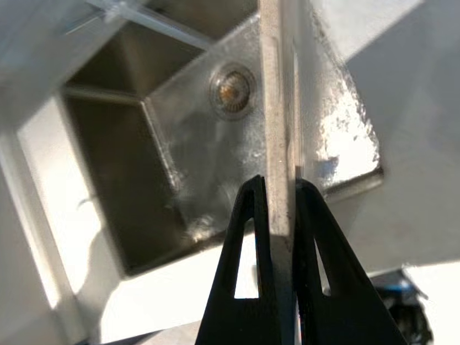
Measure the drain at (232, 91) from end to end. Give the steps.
Physical span ≈ 11.1 cm
Edge pixels: (232, 63), (232, 119)
Span in the image = 119 - 63 = 56 px
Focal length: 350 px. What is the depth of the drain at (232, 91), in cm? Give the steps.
Distance = focal length × physical span / span in the image = 350 × 11.1 / 56 = 69.4 cm
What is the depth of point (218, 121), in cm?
74.3
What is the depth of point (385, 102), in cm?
39.9
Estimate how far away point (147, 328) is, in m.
0.64
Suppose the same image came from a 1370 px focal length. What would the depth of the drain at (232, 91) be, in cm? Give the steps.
Distance = focal length × physical span / span in the image = 1370 × 11.1 / 56 = 271.6 cm
